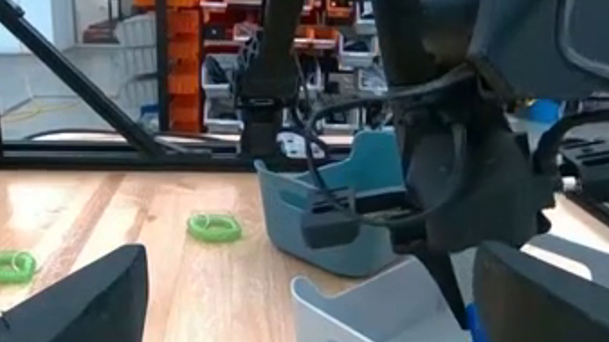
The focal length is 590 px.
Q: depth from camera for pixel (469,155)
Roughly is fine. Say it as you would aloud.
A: twenty-eight centimetres
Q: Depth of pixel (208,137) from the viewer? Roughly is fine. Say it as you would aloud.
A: eighty-four centimetres
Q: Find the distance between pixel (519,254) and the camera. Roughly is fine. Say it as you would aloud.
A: ten centimetres
